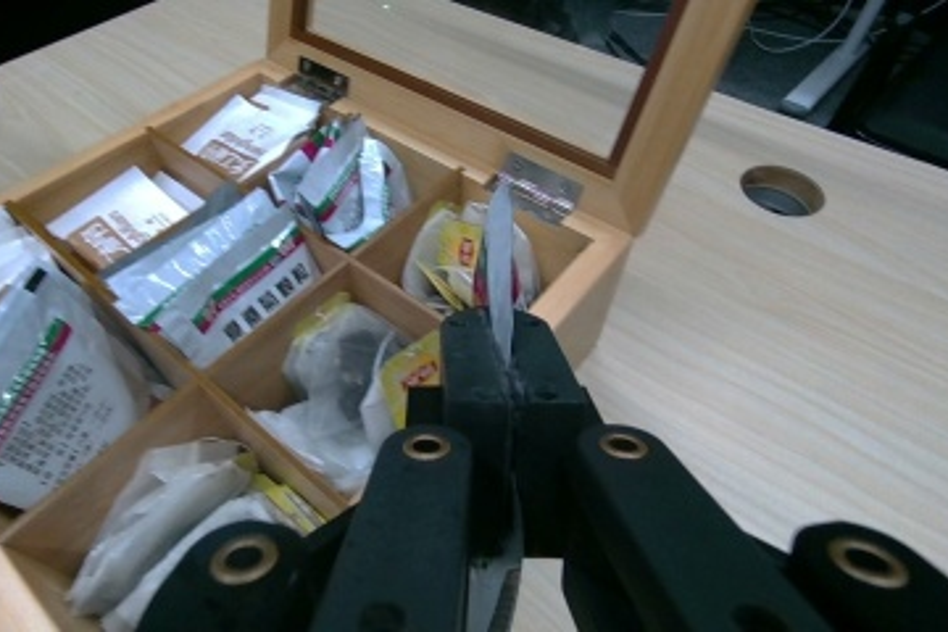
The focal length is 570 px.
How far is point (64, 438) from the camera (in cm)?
19.3
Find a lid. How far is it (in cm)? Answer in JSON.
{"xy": [596, 114], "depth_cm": 40.9}
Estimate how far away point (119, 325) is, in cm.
22.0
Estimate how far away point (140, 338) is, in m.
0.209
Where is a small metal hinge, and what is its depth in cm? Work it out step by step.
Position in the image: (546, 190)
Edges: (527, 208), (547, 168)
Size in the image = √((547 − 527)² + (208 − 168)²) = 45 px
Real size ≈ 1.9 cm
Distance = focal length × real size ÷ size in the image = 570 × 1.9 ÷ 45 = 24.1 cm
